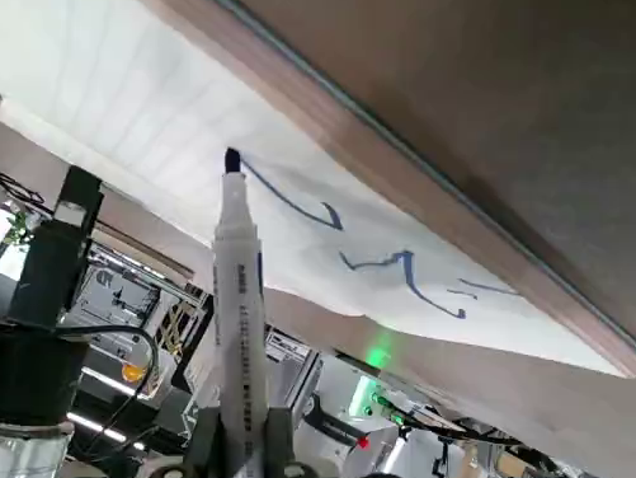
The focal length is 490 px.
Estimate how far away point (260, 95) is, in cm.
10.2
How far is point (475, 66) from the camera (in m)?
0.074
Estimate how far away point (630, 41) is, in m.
0.058
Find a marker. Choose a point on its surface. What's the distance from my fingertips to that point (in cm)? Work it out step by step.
Where the fingertips would meet: pixel (248, 427), depth: about 15.6 cm
Marker: pixel (239, 285), depth: about 13.4 cm
Forward = object depth - fingertip depth = 13.4 - 15.6 = -2.2 cm
Right of the fingertips: about -0.1 cm
Down from the fingertips: about -4.6 cm
Distance = sqrt(forward^2 + right^2 + down^2) = sqrt((-2.2)^2 + (-0.1)^2 + (-4.6)^2) = 5.1 cm
